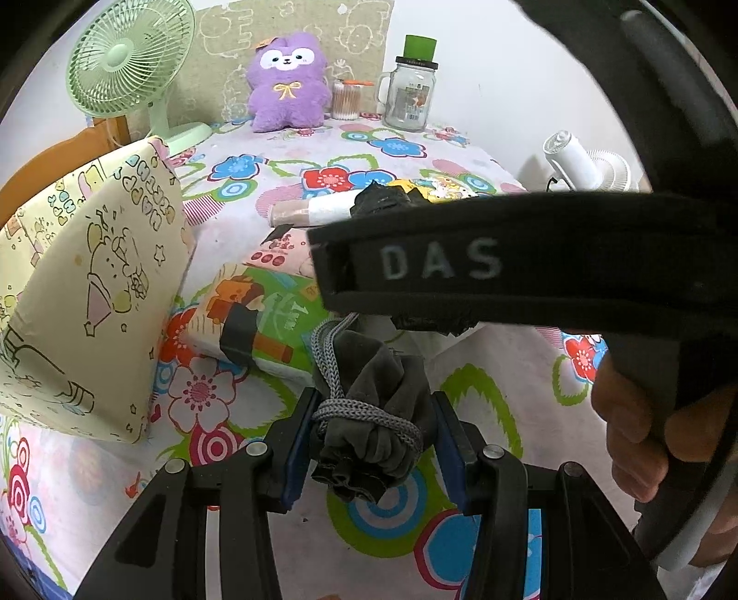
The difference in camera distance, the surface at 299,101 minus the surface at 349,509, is 0.23 metres.
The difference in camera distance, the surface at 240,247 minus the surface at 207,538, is 0.11 metres.
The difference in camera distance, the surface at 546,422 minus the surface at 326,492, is 0.03 metres.
